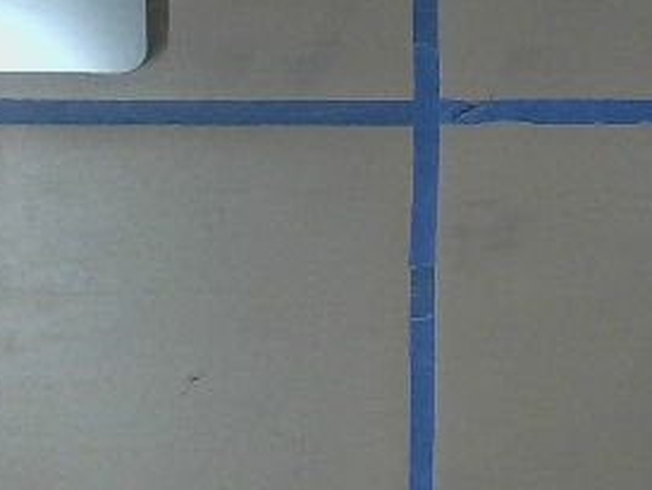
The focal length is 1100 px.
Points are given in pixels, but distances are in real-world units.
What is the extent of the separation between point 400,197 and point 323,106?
47 mm

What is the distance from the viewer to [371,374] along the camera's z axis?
0.459 metres

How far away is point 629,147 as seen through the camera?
43.0cm

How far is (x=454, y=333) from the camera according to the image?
0.453m

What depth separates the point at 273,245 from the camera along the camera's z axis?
0.447 metres

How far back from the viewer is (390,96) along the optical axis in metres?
0.429

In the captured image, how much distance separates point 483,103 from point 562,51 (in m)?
0.037

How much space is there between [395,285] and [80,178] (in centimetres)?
13.2

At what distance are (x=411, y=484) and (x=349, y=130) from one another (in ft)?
0.500

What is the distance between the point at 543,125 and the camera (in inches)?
16.89

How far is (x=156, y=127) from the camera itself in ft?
1.433

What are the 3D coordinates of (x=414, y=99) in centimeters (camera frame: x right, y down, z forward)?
(3.5, -5.7, 42.9)

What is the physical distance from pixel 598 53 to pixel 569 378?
13.5 cm

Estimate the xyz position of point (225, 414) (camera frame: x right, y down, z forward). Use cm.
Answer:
(-4.1, 7.0, 46.6)

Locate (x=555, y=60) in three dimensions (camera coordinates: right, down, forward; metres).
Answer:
(0.089, -0.072, 0.422)

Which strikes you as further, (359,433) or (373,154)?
(359,433)

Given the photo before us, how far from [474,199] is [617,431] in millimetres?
117

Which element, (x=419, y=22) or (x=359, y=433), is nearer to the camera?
(x=419, y=22)

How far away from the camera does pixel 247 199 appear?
44.2 centimetres

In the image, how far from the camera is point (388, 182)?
0.438 m
